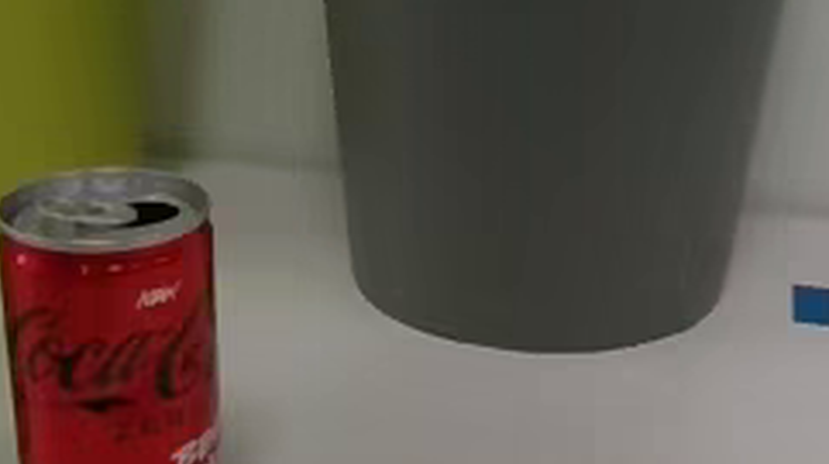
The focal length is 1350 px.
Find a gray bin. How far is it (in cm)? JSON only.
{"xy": [552, 8], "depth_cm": 45.5}
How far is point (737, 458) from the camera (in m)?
0.451
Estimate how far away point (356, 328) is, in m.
0.524
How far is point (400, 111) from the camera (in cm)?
49.0
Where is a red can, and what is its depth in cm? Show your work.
Position in the image: (111, 314)
Edge pixels: (12, 388), (214, 378)
Size in pixels = sqrt((214 - 12)^2 + (388 - 378)^2) = 202 px
True size ≈ 4.9 cm
Depth = focal length * true size / size in pixels = 1350 * 4.9 / 202 = 32.7 cm
